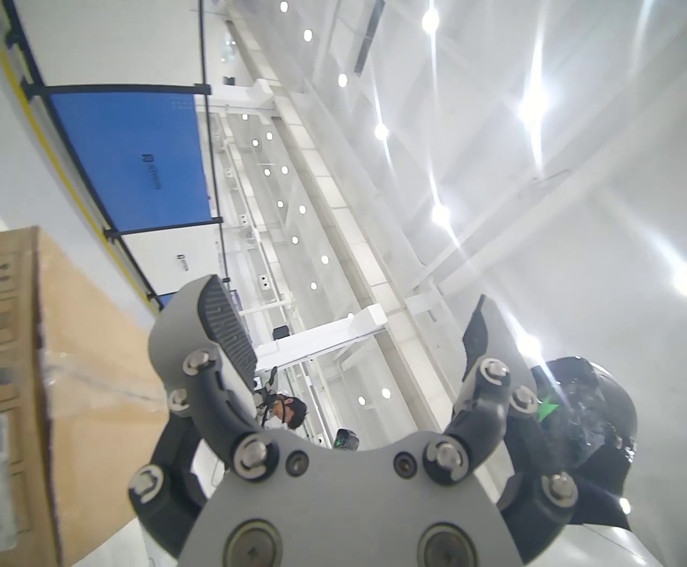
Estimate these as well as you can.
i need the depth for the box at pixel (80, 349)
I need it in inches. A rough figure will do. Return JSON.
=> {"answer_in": 8}
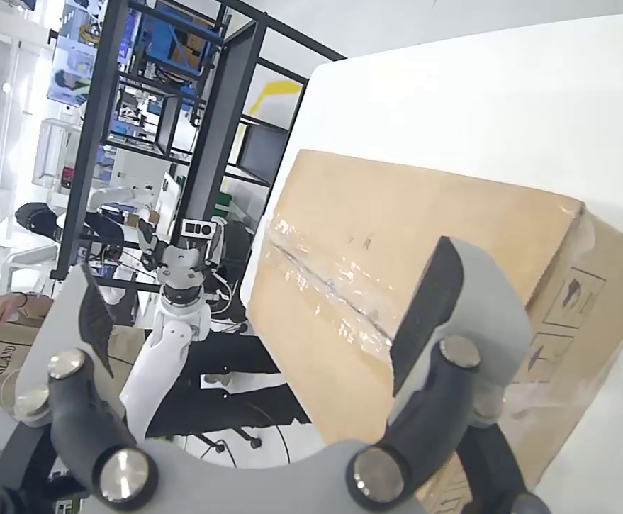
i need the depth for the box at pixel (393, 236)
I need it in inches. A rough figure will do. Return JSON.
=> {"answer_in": 11}
